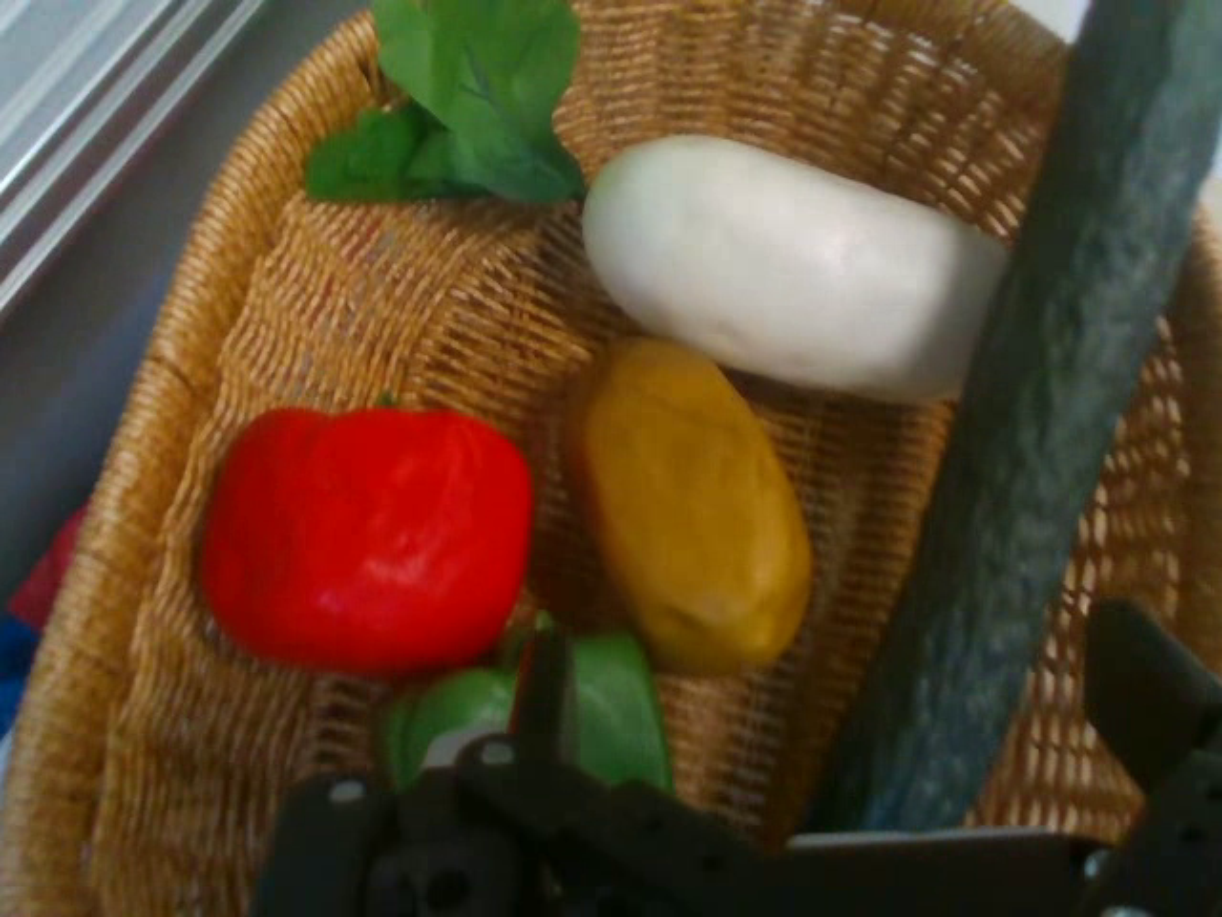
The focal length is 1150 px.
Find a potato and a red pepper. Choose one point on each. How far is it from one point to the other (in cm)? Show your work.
Potato: at (692, 501), depth ≈ 27.6 cm
Red pepper: at (367, 537), depth ≈ 25.9 cm
Gap across the image ≈ 7.4 cm
Depth gap = 27.6 - 25.9 = 1.7 cm
Total distance = √(gap across the image² + depth gap²) = √(7.4² + 1.7²) = 7.6 cm
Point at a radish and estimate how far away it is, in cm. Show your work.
Pixel: (787, 264)
Edges: (747, 371), (817, 169)
Size in the image = √((817 - 747)² + (371 - 169)²) = 214 px
True size ≈ 5.8 cm
Depth = focal length × true size / size in the image = 1150 × 5.8 / 214 = 31.2 cm
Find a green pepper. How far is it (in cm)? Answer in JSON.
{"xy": [611, 713], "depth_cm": 26.7}
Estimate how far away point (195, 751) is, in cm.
29.4
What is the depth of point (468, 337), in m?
0.34
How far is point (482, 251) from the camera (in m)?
0.35
